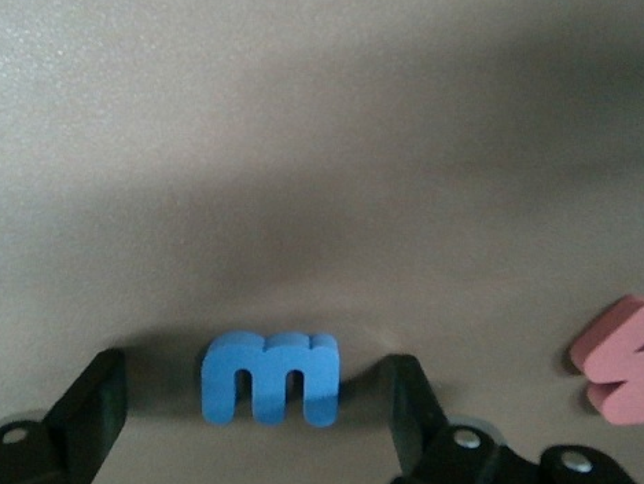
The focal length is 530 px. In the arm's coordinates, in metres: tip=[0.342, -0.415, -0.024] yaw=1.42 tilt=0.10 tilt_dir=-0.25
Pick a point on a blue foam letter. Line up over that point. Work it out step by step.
Blue foam letter: pixel (269, 378)
Going straight down, the gripper lands at: (259, 387)
Gap right in the image ≈ 0.005 m
Gap up in the image ≈ 0.015 m
Image right, in the arm's axes = (cos(yaw), sin(yaw)) = (cos(1.42), sin(1.42)) = (0.150, 0.989)
Image up, in the arm's axes = (-sin(yaw), cos(yaw)) = (-0.989, 0.150)
Move = gap right × image right + gap up × image up = 0.005 × (0.150, 0.989) + 0.015 × (-0.989, 0.150) = (-0.014, 0.007) m
Target = tip + move = (0.342, -0.415) + (-0.014, 0.007) = (0.328, -0.408) m
Distance to move = √((-0.014)² + 0.007²) = 0.016 m
Lined up to begin with (within 0.02 m)? 0.016 < 0.02, so yes
